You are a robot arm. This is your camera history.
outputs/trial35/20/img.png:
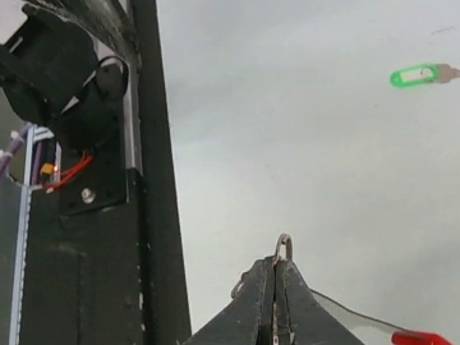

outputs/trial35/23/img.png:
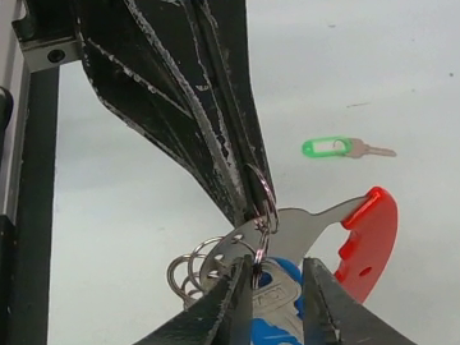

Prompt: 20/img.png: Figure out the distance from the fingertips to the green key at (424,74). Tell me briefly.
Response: About 0.430 m.

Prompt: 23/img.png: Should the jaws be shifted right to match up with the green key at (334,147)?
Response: Yes.

